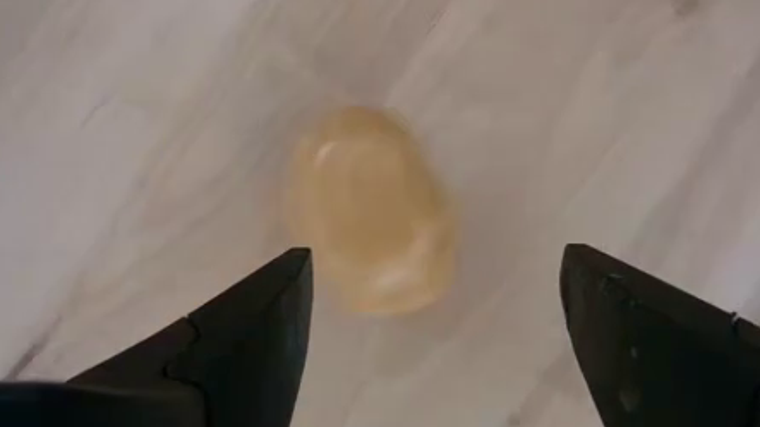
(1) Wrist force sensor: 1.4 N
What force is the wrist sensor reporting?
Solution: The wrist sensor is reporting a force of 1.4 N.
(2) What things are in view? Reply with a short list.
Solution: Yellowish rounded object, two dark gripper fingers, pale streaked surface
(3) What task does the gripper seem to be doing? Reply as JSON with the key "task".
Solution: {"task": "picking up or placing a rounded object"}
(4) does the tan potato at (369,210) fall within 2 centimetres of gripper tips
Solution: No
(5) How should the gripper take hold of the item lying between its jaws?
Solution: Close the jaws gently around its sides, since its rounded surface could slip.
